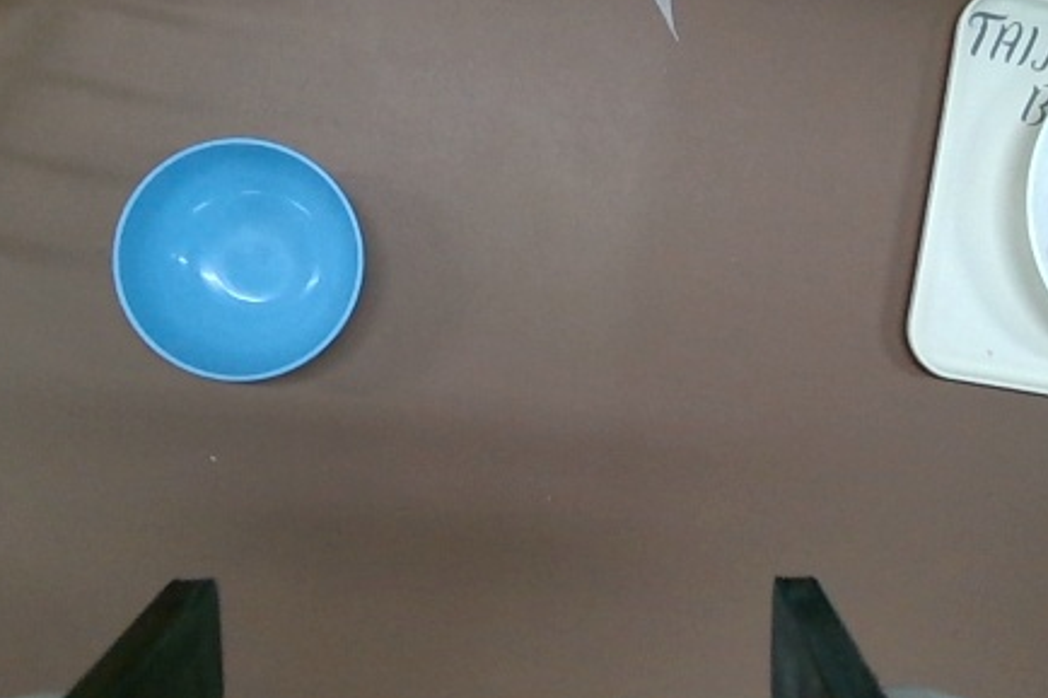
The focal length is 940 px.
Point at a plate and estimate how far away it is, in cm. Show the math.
Pixel: (237, 257)
Opposite edges: (114, 259), (363, 259)
Size in the image = 363 - 114 = 249 px
Physical size ≈ 13.6 cm
Depth = focal length · physical size / size in the image = 940 · 13.6 / 249 = 51.3 cm
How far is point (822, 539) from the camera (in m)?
0.617
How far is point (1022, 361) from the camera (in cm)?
63.4
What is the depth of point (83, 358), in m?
0.556
